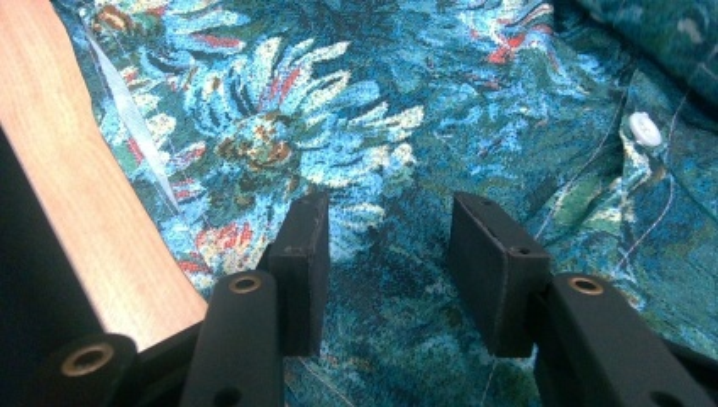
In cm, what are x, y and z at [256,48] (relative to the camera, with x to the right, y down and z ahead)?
(-4.1, -6.4, 15.0)

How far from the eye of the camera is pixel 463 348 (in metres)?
0.09

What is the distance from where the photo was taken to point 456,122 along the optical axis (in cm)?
13.8

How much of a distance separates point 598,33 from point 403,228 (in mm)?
124

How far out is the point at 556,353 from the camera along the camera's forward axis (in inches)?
2.70

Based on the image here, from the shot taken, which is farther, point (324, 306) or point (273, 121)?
point (273, 121)

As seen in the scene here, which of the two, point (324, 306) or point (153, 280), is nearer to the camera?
point (324, 306)

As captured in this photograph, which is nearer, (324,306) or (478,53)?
(324,306)

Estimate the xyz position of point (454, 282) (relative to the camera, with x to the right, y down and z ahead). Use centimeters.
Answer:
(2.6, 2.0, 9.6)

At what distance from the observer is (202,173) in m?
0.13

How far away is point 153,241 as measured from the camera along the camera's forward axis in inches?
4.57

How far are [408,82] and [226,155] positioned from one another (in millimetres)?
75

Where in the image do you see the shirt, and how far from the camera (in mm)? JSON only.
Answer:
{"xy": [407, 128], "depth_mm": 138}

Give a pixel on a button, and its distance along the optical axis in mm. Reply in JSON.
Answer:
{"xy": [644, 129], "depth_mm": 132}

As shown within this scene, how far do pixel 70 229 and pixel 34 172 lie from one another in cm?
2.9

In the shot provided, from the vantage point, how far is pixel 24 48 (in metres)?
0.15

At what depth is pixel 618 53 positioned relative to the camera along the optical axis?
146 mm

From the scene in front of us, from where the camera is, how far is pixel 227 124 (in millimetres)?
135

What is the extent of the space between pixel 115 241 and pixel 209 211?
0.03 meters
